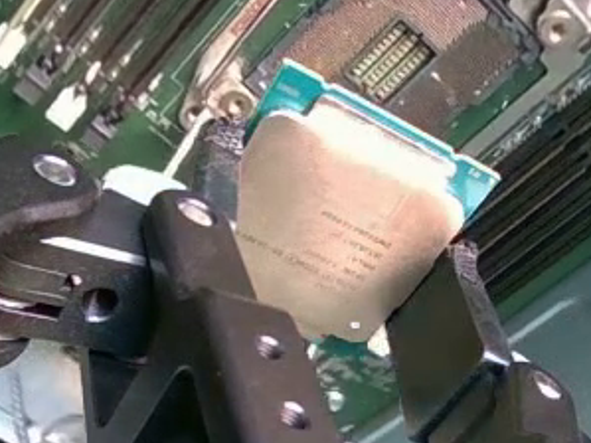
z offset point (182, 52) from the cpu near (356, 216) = 6 cm.
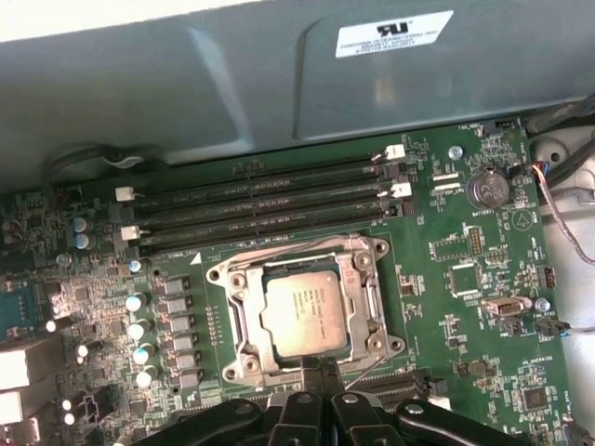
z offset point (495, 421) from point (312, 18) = 12 cm.
